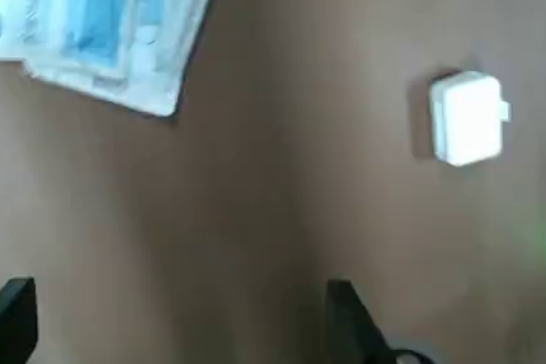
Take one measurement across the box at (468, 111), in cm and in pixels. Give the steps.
True size ≈ 11.5 cm
Edges: (466, 71), (472, 162)
Size in pixels = √((472 − 466)² + (162 − 71)²) = 91 px
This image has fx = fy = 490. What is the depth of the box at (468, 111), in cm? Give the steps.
Depth = focal length × true size ÷ size in pixels = 490 × 11.5 ÷ 91 = 61.9 cm
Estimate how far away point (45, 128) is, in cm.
46.3
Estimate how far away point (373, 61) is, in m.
0.583
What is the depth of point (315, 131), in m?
0.575
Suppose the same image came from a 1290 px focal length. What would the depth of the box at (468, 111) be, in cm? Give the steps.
Depth = focal length × true size ÷ size in pixels = 1290 × 11.5 ÷ 91 = 163.0 cm
